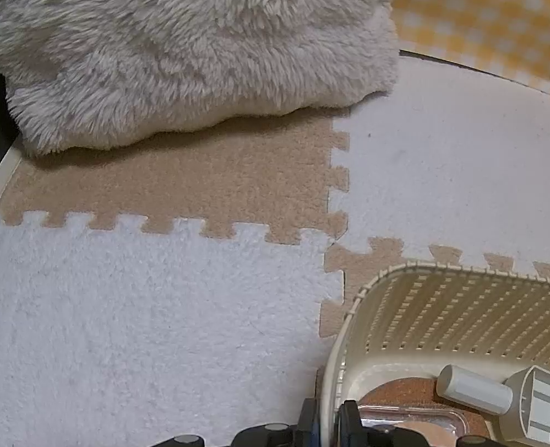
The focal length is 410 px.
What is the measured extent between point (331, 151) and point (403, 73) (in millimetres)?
167

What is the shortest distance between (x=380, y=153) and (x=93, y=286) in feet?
0.826

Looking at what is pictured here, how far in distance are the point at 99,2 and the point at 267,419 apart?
29.2 centimetres

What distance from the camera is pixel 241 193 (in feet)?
1.034

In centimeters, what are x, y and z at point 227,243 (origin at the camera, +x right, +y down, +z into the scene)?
(-3.4, 1.4, 28.7)

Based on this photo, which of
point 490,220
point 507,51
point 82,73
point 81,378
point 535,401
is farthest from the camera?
point 507,51

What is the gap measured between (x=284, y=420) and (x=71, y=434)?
0.135 metres

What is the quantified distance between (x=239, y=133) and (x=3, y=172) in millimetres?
233

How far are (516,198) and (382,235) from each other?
0.145m

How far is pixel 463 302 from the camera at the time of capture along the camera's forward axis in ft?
0.599

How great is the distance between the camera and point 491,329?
0.197 m

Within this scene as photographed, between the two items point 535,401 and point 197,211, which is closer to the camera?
point 535,401

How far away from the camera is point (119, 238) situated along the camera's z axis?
0.951ft

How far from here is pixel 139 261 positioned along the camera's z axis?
10.96 inches

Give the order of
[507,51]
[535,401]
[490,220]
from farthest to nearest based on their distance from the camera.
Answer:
[507,51] → [490,220] → [535,401]

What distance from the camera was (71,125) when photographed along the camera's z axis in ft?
0.959

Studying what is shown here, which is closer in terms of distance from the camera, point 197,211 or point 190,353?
point 190,353

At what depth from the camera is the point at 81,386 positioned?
0.739 feet

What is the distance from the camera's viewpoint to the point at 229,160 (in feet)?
1.102

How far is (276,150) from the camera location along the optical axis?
0.343 m

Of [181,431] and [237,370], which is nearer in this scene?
[181,431]

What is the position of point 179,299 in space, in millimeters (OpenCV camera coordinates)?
(-63, 48, 262)

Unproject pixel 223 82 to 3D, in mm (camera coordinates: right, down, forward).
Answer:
(-40, -107, 297)
